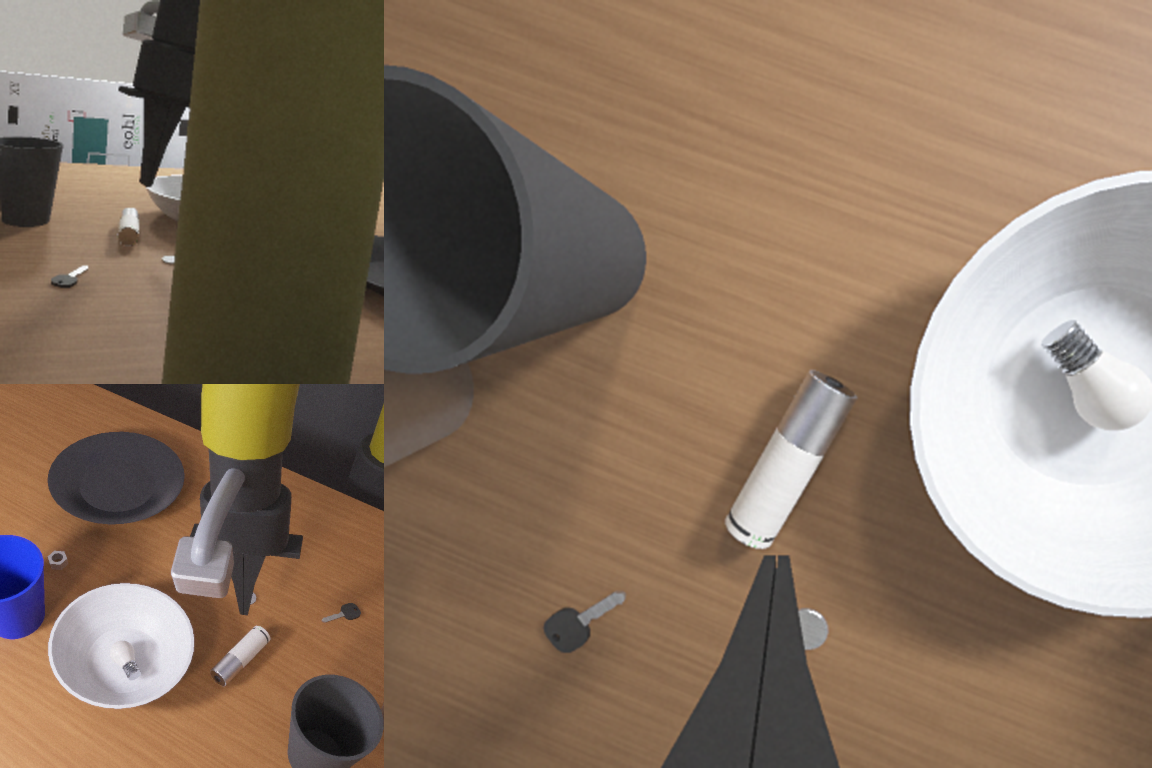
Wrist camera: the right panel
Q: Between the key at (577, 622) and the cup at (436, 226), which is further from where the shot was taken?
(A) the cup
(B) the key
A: B
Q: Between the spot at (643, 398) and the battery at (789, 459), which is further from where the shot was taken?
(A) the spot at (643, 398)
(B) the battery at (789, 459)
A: A
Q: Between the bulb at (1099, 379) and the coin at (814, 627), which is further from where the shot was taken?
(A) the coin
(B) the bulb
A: A
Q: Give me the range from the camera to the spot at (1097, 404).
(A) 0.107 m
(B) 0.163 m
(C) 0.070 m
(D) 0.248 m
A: B
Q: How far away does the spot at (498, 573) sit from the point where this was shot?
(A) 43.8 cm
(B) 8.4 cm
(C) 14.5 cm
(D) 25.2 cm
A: D
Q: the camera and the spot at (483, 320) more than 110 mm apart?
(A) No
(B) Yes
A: B
